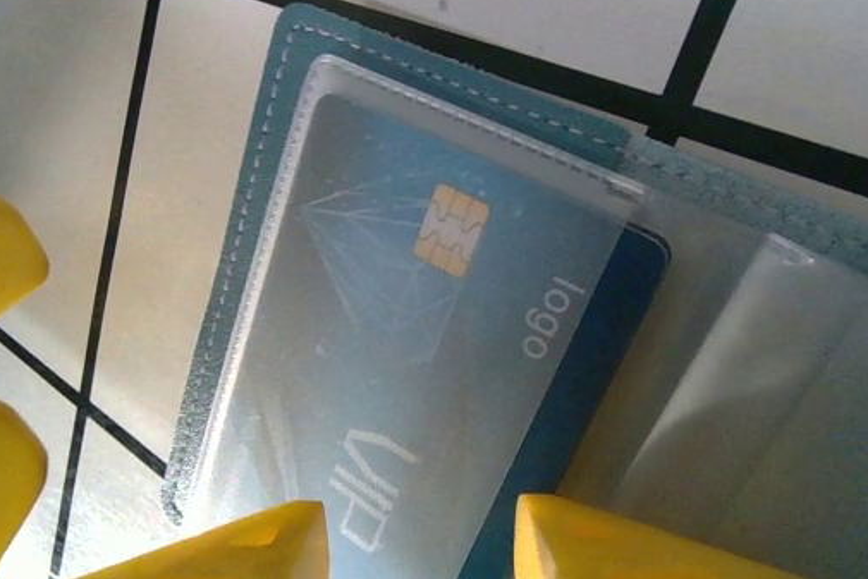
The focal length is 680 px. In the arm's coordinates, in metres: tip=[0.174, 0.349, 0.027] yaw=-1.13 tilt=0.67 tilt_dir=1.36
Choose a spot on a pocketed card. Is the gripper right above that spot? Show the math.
Pocketed card: pixel (451, 284)
Going straight down, the gripper lands at: (443, 516)
Offset right in the picture ≈ 0.003 m
Offset up in the picture ≈ 0.034 m
Picture right, in the arm's axes = (cos(yaw), sin(yaw)) = (cos(-1.13), sin(-1.13)) = (0.427, -0.904)
Picture up, in the arm's axes = (-sin(yaw), cos(yaw)) = (0.904, 0.427)
Move = offset right × picture right + offset up × picture up = 0.003 × (0.427, -0.904) + 0.034 × (0.904, 0.427) = (0.032, 0.012) m
Target = tip + move = (0.174, 0.349) + (0.032, 0.012) = (0.206, 0.361) m
Length of the move = √(0.032² + 0.012²) = 0.034 m
Lined up (within 0.02 m)? 0.034 ≥ 0.02, so no
